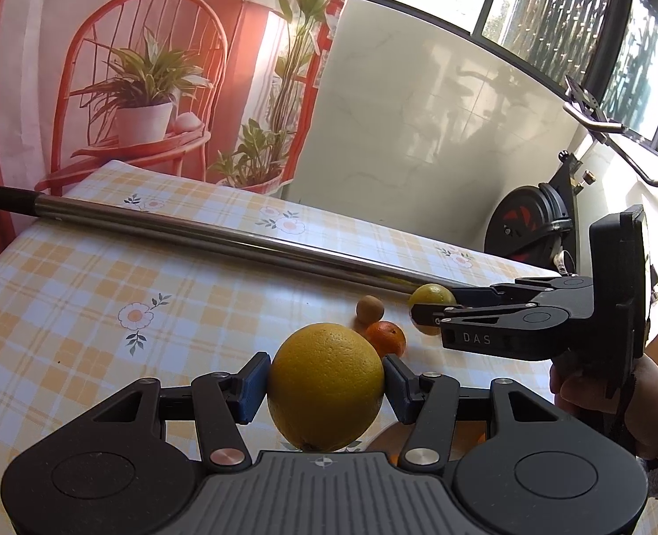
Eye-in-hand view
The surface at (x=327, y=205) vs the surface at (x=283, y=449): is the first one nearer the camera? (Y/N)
N

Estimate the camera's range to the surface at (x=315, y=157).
4.4 feet

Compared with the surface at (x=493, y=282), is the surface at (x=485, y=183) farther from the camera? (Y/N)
Y

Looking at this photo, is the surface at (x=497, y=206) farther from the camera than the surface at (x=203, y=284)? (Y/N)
Y

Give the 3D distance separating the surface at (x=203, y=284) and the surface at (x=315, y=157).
3.8 feet

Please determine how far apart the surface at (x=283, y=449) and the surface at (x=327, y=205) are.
4.4 feet

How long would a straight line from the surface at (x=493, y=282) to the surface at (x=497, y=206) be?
3.7 feet

